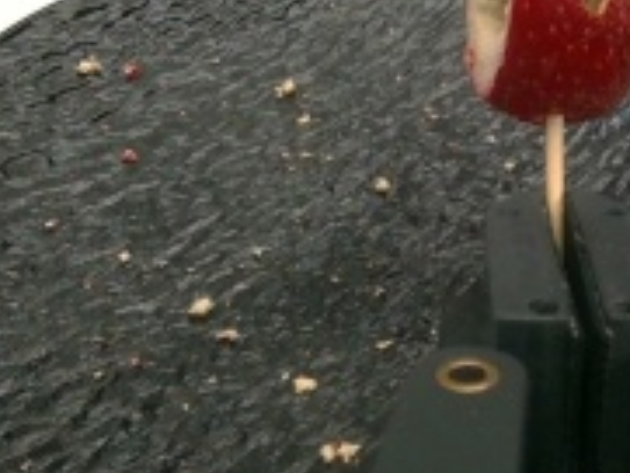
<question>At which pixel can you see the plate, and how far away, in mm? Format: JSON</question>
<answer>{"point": [172, 300], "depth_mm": 178}</answer>
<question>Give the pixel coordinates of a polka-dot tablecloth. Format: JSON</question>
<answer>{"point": null}</answer>
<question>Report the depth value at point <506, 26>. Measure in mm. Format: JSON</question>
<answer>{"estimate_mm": 89}</answer>
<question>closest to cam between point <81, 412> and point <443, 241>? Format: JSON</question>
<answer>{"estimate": "point <81, 412>"}</answer>
